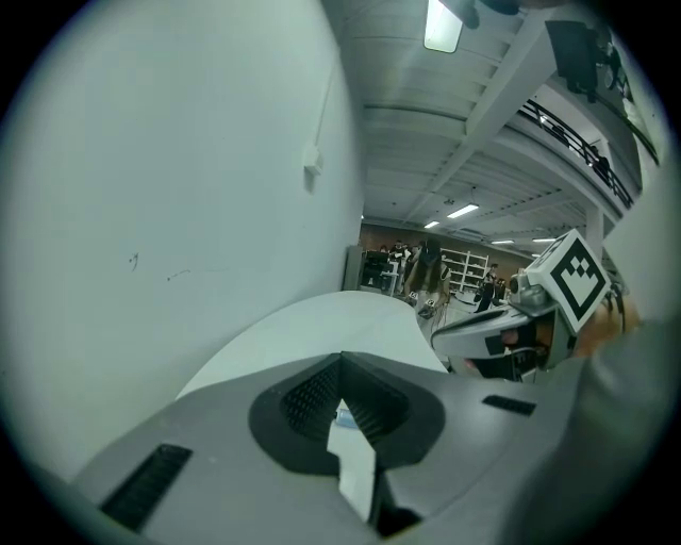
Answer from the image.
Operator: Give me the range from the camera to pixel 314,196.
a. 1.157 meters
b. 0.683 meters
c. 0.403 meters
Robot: b
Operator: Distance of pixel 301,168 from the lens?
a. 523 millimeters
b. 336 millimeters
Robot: a
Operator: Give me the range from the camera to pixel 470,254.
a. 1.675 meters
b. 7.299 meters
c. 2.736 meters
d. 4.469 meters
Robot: d
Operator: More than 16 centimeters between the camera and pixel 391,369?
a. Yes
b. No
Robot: b
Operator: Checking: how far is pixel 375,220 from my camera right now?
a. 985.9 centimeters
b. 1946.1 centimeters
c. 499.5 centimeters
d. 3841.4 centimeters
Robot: c
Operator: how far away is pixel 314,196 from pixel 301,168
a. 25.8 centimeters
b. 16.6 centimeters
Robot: b
